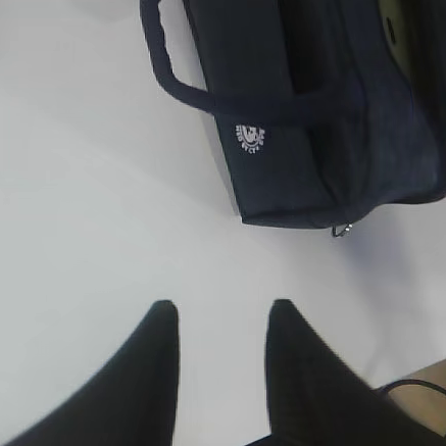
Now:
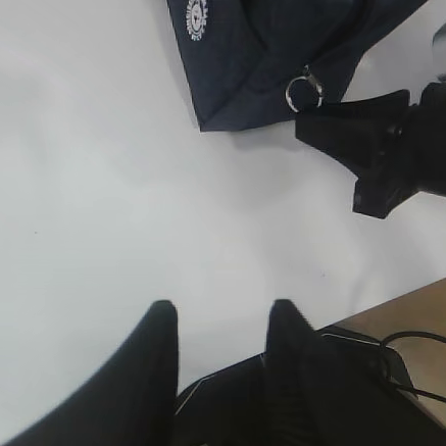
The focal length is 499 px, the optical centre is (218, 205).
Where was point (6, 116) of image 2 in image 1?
[11, 211]
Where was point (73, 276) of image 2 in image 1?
[79, 375]
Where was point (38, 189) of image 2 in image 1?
[44, 287]
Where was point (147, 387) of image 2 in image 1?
on the gripper
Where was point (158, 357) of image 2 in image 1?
on the gripper
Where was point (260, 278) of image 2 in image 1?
hidden
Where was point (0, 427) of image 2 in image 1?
out of view
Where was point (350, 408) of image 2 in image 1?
on the gripper
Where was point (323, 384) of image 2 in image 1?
on the gripper
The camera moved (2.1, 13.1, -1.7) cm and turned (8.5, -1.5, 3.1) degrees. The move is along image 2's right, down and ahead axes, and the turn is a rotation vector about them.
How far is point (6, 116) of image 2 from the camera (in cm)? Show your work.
Same point in image 1: (11, 211)
Lens distortion: small
Without the rotation = (11, 211) rotated by (-8.5, 1.5, -3.1) degrees = (26, 296)
Parallax in y = 296 − 116 = 180 px
Pixels from centre = 296 − 205 = 91 px
Depth = (focal length × move down − pixels from centre × move ahead) ÷ parallax = (499 × 13.1 − 91 × (-1.7)) ÷ 180 = (6536.9 − (-154.7)) ÷ 180 = 6691.6 ÷ 180 = 37.2 cm
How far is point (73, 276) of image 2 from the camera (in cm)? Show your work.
Same point in image 1: (79, 375)
Lens distortion: small
Without the rotation = (79, 375) rotated by (-8.5, 1.5, -3.1) degrees = (96, 469)
Parallax in y = 469 − 276 = 193 px
Pixels from centre = 469 − 205 = 264 px
Depth = (focal length × move down − pixels from centre × move ahead) ÷ parallax = (499 × 13.1 − 264 × (-1.7)) ÷ 193 = (6536.9 − (-448.8)) ÷ 193 = 6985.7 ÷ 193 = 36.2 cm
